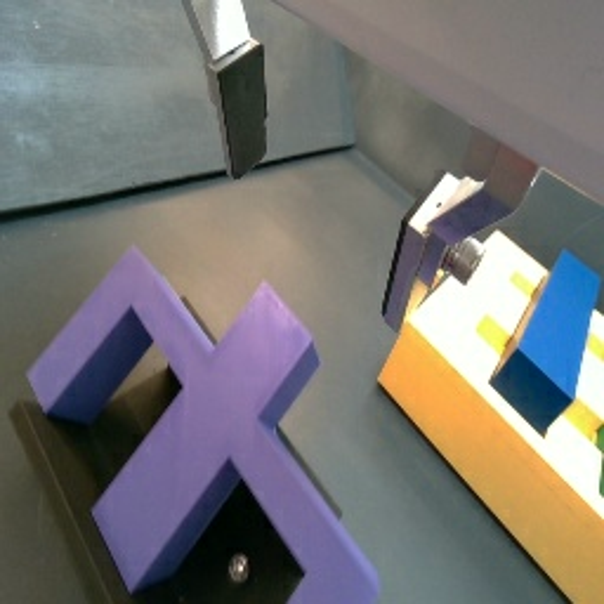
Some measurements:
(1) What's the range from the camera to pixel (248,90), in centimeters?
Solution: 14.7 cm.
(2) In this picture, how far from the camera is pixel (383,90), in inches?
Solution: 21.0 in.
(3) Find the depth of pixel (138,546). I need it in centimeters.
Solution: 14.0 cm.
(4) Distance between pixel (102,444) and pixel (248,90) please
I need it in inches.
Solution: 5.9 in.
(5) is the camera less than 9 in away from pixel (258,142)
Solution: Yes.
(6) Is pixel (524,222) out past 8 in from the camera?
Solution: Yes.
